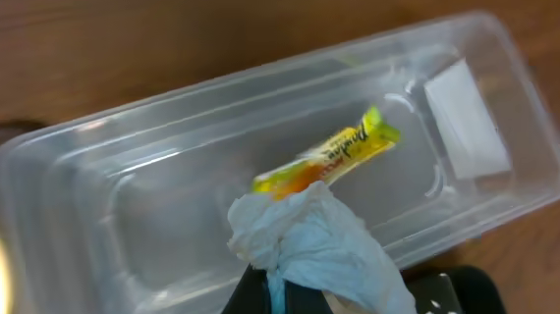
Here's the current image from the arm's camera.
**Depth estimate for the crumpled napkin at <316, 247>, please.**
85 millimeters.

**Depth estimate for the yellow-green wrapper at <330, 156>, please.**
251 millimeters.

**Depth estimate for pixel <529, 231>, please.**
299 millimeters.

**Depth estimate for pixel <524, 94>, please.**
213 millimeters.

